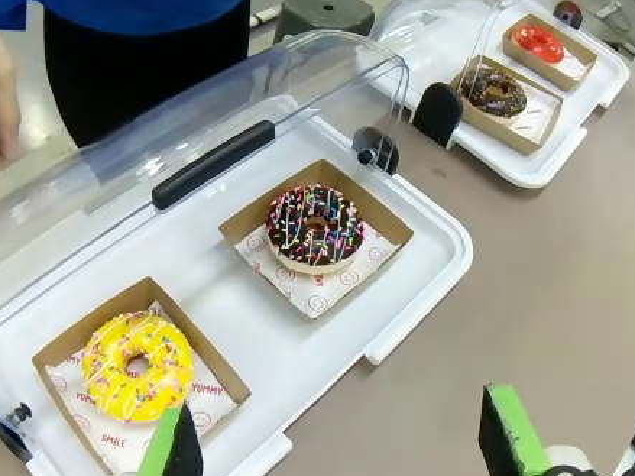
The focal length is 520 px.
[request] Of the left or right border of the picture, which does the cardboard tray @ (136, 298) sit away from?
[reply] right
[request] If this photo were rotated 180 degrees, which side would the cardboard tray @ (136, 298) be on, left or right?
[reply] right
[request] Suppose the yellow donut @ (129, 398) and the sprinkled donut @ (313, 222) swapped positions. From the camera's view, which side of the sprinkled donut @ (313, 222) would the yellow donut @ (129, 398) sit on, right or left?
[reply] right
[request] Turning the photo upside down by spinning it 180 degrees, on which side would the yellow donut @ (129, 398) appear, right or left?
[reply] right
